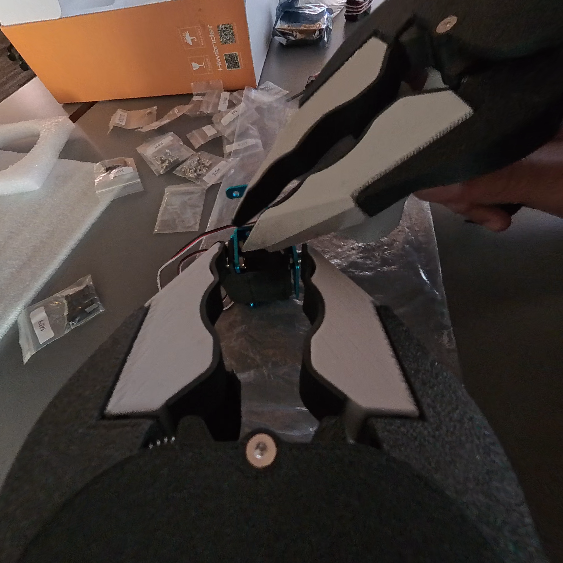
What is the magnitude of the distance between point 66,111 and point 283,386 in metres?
0.454

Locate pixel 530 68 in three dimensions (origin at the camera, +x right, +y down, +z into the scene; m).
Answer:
(0.067, -0.058, 0.077)

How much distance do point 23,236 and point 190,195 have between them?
0.512 ft

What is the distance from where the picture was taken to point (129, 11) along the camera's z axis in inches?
10.33

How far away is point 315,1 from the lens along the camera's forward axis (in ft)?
1.372

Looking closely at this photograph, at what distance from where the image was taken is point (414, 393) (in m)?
0.069

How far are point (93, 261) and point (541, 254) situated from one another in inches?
12.98

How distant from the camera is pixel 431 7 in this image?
9.7cm

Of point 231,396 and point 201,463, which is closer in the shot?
point 201,463

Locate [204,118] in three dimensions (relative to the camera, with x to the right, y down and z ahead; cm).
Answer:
(-9.1, -18.9, 30.5)

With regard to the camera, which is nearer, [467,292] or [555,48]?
[555,48]

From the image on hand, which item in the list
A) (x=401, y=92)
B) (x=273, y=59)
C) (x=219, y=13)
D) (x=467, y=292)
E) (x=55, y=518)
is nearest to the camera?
(x=55, y=518)

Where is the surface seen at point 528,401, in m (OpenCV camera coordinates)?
(0.127, 0.062, 0.151)

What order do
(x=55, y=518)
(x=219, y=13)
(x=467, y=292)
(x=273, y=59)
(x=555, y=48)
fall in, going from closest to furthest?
1. (x=55, y=518)
2. (x=555, y=48)
3. (x=467, y=292)
4. (x=219, y=13)
5. (x=273, y=59)

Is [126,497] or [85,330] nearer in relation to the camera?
[126,497]

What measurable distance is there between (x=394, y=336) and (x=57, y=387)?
206 millimetres

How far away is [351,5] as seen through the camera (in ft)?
1.226

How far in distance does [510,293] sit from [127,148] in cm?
36.9

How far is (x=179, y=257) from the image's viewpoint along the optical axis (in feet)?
0.697

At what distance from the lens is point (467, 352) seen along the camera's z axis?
0.540ft

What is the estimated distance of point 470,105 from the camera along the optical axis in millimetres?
84

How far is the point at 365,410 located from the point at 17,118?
0.542m

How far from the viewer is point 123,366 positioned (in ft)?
0.229
